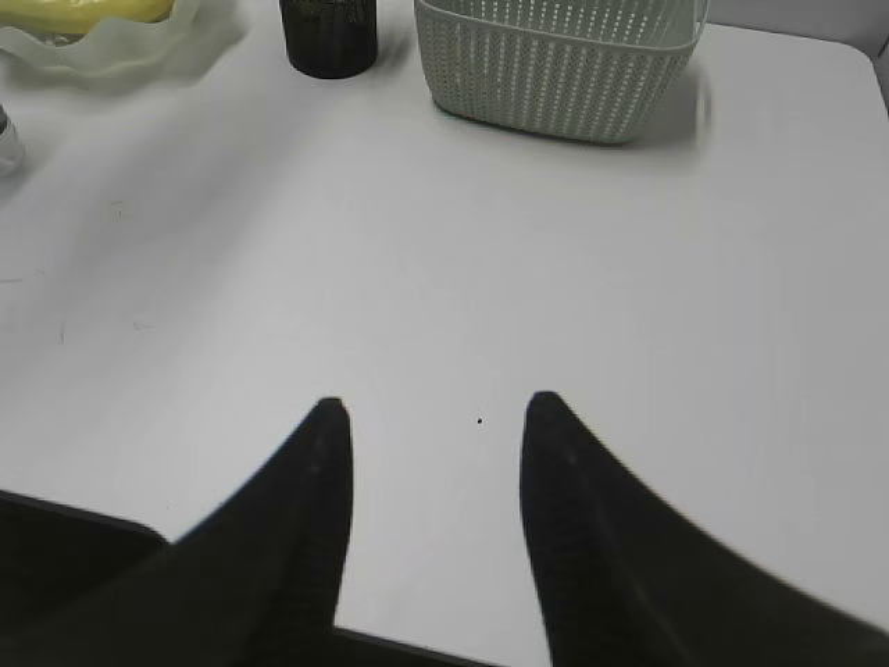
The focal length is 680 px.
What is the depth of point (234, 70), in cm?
55.3
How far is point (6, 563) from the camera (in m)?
0.317
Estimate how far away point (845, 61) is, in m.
0.585
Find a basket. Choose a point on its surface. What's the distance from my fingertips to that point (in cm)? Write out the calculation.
Where the fingertips would meet: at (441, 450), depth ≈ 12.1 cm
Basket: at (581, 70), depth ≈ 45.4 cm
Ahead = object depth - fingertip depth = 45.4 - 12.1 = 33.3 cm
Right of the fingertips ≈ 9.0 cm
Down from the fingertips ≈ -18.3 cm
Total distance = √(ahead² + right² + down²) = √(33.3² + 9.0² + (-18.3)²) = 39.0 cm
